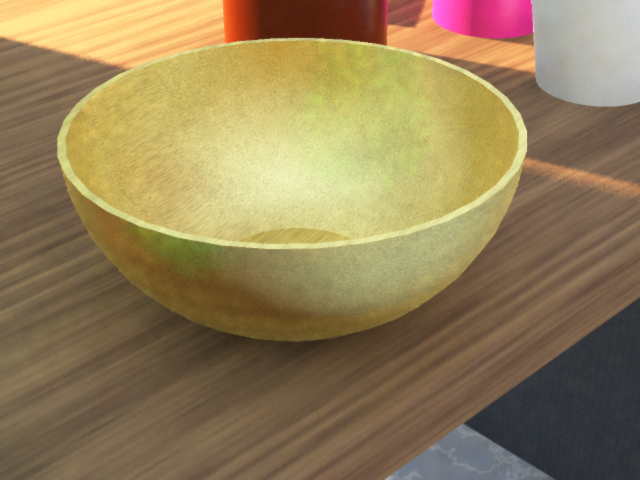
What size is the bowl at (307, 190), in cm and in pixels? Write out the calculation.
Real size: about 15.5 cm
Edge pixels: (68, 190), (515, 190)
Size in pixels = 515 - 68 = 447 px
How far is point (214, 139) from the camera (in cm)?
51.5
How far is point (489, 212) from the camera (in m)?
0.40
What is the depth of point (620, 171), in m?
0.56
